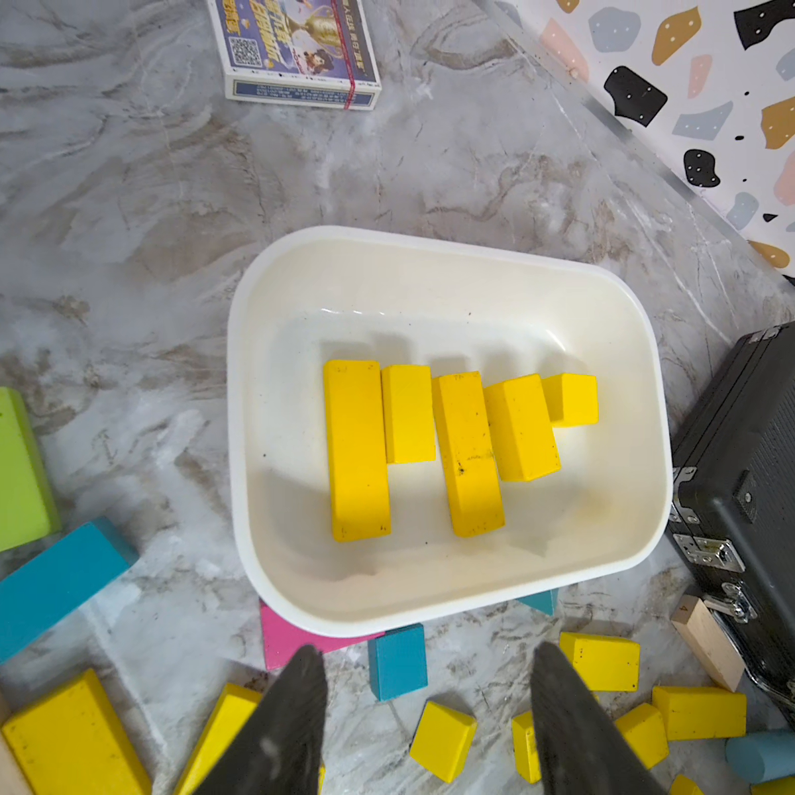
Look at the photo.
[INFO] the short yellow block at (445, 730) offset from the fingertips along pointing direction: 8.2 cm.
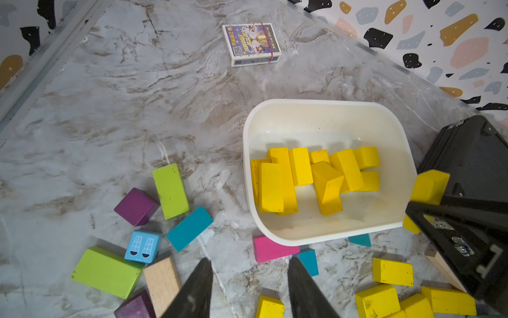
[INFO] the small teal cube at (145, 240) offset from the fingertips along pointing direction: 7.9 cm.
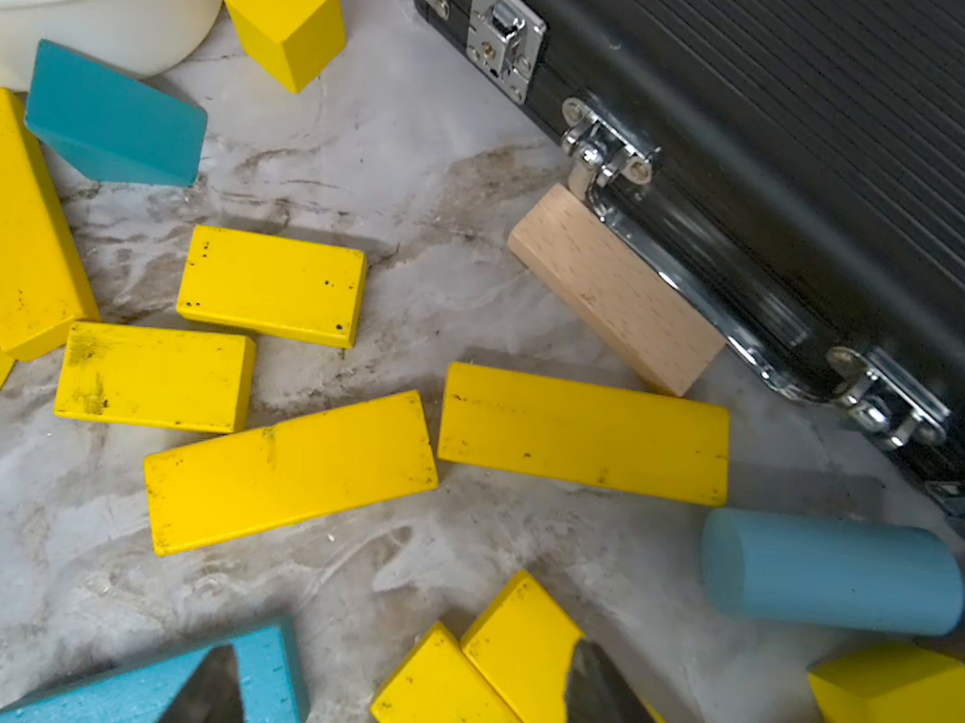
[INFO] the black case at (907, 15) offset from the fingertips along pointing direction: 13.6 cm.
